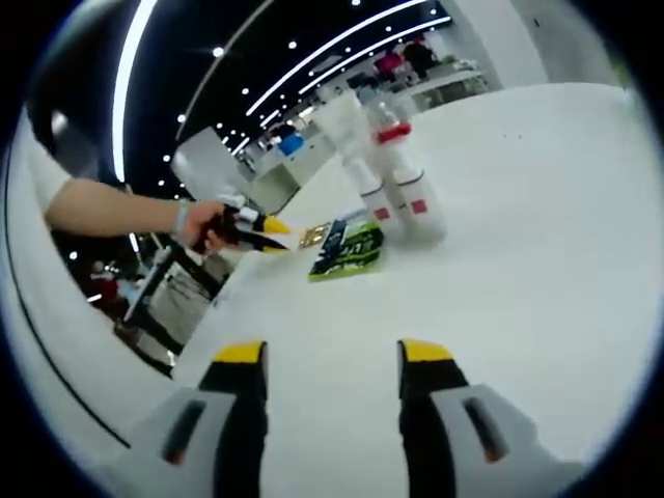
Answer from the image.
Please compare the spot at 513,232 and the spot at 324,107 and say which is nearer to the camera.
The spot at 513,232.
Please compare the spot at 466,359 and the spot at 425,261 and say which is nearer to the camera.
The spot at 466,359.
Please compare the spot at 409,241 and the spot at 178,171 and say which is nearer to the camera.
The spot at 409,241.
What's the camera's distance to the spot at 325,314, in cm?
24.8 centimetres.
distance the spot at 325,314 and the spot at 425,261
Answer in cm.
12.9 centimetres.
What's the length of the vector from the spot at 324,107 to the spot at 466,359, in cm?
27.7 centimetres.
